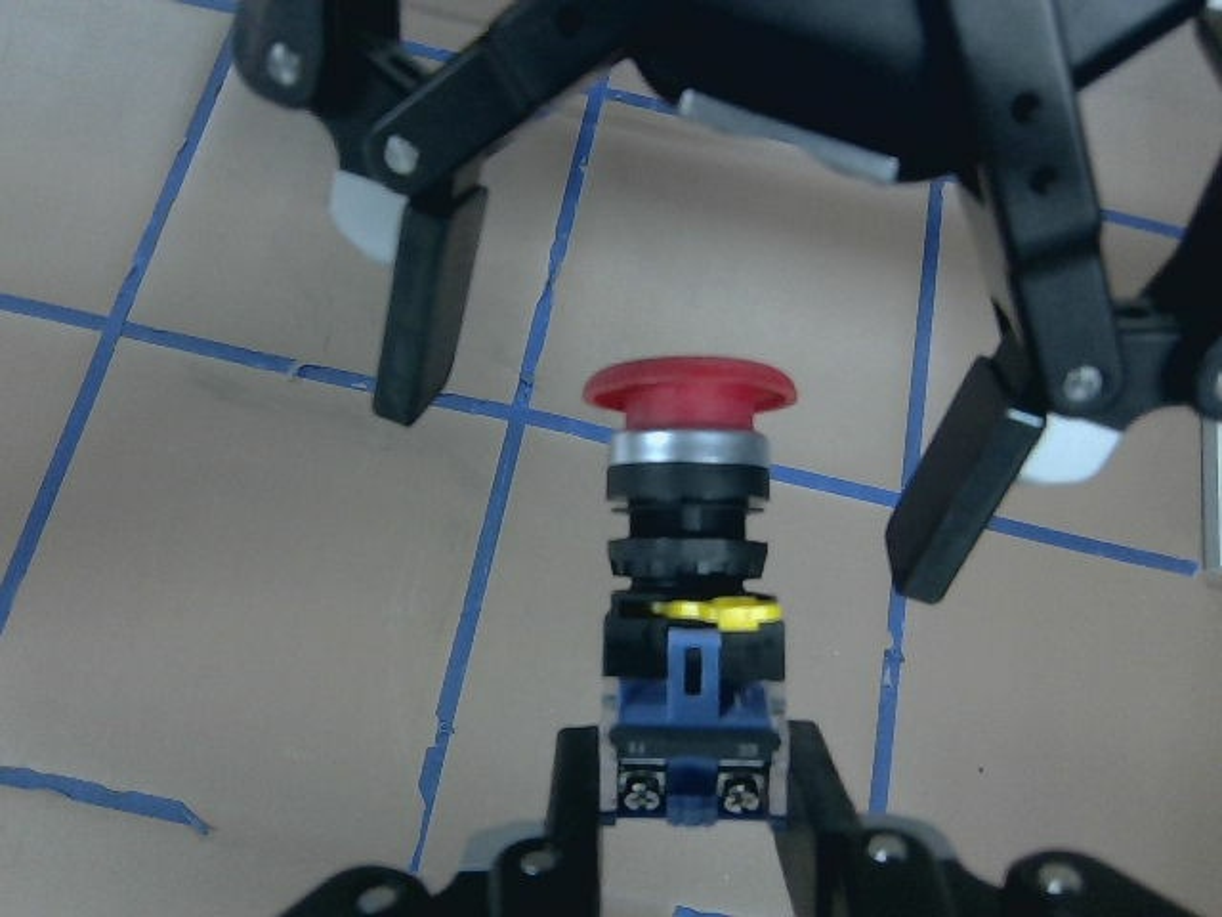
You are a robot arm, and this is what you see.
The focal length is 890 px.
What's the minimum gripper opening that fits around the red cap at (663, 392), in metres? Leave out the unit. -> 0.012
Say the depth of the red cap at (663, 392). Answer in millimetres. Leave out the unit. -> 157
